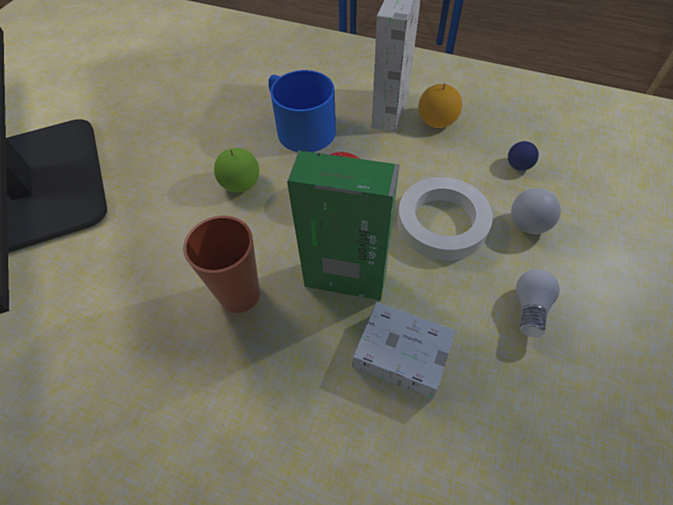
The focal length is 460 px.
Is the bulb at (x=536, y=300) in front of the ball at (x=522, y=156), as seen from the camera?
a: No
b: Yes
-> b
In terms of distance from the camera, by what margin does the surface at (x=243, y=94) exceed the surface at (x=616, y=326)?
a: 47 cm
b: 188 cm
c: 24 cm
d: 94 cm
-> c
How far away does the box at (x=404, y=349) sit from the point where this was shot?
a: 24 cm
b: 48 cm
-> b
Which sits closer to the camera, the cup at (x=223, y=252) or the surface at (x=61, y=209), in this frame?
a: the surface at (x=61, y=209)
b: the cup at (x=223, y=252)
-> b
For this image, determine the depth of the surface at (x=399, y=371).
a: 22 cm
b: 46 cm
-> b
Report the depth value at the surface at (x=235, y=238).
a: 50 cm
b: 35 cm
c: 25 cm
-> a
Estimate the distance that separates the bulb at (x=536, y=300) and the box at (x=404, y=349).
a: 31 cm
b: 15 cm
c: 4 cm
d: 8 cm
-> b
